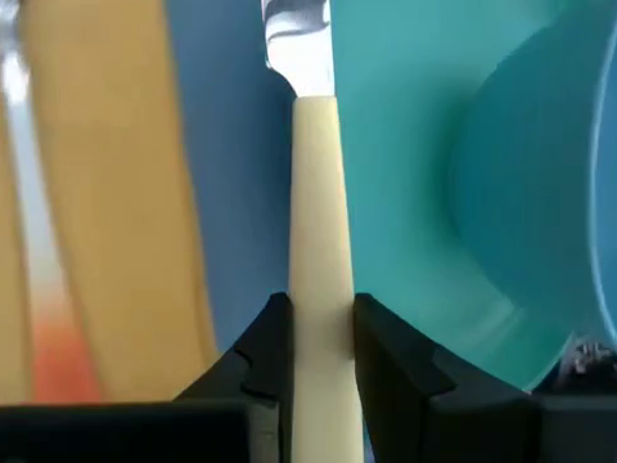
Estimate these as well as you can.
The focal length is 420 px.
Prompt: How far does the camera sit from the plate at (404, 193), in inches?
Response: About 8.1 inches from the camera.

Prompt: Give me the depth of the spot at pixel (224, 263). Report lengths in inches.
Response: Depth: 6.3 inches.

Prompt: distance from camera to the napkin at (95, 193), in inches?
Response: Around 5.1 inches.

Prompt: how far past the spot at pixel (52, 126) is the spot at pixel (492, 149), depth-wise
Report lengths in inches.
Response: 2.3 inches.

